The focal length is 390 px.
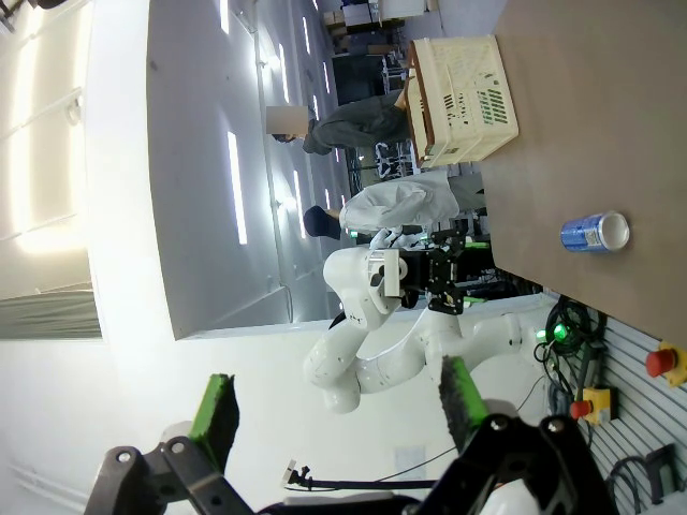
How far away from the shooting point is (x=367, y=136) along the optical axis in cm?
186.0

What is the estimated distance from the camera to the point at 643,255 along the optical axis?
382mm

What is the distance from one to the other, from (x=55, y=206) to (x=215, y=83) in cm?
184.2

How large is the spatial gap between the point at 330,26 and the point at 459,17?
4469 millimetres

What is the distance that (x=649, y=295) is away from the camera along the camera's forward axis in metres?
0.375

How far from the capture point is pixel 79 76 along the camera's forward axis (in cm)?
256.3

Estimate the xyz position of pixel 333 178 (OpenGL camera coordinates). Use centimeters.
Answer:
(-16.9, 134.2, -591.8)

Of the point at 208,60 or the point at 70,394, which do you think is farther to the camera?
the point at 208,60

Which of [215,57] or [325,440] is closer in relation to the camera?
[325,440]

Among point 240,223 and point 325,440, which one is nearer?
point 325,440

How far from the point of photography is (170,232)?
2.169m

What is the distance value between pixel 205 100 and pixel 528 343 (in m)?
2.746

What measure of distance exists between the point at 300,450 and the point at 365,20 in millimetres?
5406

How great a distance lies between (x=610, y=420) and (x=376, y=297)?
57.5 cm

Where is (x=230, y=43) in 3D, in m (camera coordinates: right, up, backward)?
(-1.065, 2.069, -3.095)

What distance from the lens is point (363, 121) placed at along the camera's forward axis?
1.820 metres

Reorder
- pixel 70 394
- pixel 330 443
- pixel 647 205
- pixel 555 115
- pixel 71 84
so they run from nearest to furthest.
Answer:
pixel 647 205
pixel 555 115
pixel 330 443
pixel 70 394
pixel 71 84

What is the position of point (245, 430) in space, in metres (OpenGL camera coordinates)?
(-0.577, -0.970, -2.061)

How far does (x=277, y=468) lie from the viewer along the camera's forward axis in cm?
207.2

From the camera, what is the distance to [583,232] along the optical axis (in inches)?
17.99

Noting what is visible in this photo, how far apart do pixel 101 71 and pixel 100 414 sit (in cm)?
234.0

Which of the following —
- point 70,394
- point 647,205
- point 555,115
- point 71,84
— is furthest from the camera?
point 71,84

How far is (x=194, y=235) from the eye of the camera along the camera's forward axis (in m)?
2.437
